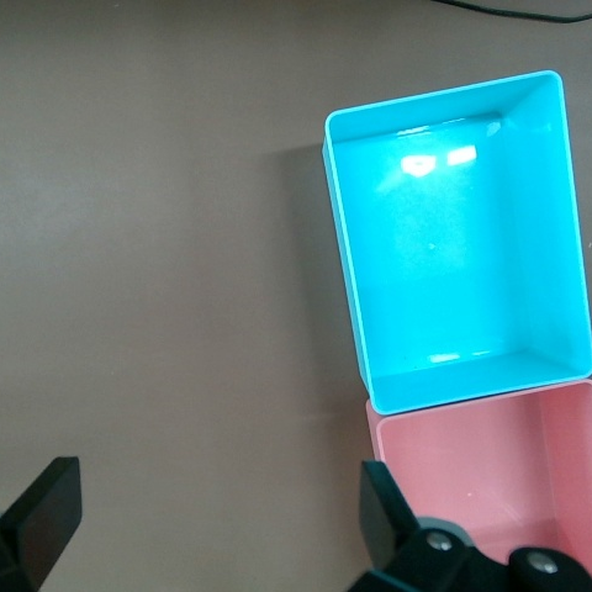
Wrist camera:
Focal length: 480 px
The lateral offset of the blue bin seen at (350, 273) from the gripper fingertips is 113 mm to the right.
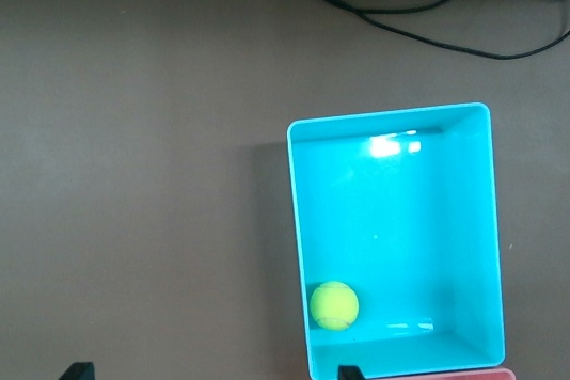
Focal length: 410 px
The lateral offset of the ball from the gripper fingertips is 130 mm to the right.
